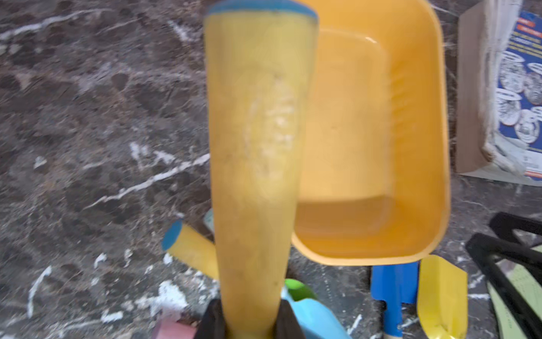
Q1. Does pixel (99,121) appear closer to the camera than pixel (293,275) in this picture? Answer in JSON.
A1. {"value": true}

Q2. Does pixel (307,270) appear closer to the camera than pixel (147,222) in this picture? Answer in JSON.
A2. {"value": false}

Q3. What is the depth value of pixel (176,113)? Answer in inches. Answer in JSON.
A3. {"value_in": 10.1}

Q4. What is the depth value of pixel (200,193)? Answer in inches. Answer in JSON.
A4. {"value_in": 10.1}

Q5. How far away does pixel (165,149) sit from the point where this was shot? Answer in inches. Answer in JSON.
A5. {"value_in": 9.9}

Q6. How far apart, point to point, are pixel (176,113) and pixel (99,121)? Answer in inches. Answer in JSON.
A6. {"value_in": 2.9}

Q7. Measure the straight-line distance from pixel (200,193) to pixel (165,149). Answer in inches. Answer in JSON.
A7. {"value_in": 2.1}

